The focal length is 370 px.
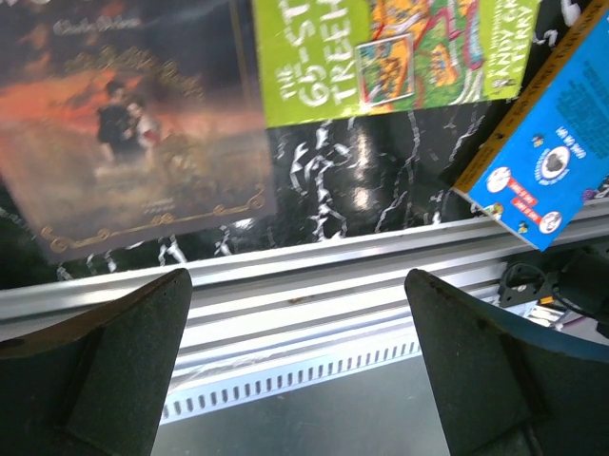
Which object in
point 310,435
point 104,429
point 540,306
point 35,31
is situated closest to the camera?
point 104,429

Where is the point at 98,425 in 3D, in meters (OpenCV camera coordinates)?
(-0.047, 0.044, 0.083)

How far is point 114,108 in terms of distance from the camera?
7.77 inches

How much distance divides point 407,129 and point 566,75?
0.441 ft

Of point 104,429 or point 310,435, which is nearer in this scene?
point 104,429

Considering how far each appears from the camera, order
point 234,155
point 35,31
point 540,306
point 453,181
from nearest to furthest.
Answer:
point 35,31 → point 234,155 → point 453,181 → point 540,306

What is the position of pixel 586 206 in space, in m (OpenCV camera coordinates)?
(0.317, -0.028, 0.414)

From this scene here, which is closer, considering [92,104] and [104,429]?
[104,429]

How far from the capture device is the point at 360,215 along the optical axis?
312 millimetres

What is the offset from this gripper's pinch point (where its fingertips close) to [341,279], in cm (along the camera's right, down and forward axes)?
(3.4, 2.5, 18.8)

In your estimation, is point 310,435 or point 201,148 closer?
point 201,148

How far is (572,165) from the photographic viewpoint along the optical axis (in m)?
0.34

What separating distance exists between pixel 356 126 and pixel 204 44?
0.12m

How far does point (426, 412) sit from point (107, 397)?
50.1 cm

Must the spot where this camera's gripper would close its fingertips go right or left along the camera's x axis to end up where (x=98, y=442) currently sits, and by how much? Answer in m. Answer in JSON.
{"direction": "left", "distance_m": 0.045}

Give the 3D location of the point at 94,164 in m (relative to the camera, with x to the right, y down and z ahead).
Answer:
(-0.119, -0.038, 0.207)

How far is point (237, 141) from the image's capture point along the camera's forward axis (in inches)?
8.82

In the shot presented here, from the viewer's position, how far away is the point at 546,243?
370mm

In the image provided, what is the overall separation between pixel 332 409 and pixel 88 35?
1.335 feet

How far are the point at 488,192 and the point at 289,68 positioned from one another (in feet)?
0.68

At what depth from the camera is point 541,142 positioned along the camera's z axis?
1.031 ft

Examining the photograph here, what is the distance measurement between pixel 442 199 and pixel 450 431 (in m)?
0.26

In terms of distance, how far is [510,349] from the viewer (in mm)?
78

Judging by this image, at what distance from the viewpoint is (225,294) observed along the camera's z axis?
307mm

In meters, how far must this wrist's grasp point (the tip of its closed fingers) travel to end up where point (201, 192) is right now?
0.11

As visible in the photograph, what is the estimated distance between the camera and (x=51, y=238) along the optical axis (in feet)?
0.72

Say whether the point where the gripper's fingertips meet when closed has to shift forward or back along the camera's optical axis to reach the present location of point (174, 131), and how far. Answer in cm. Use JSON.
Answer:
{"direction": "forward", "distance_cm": 6.2}
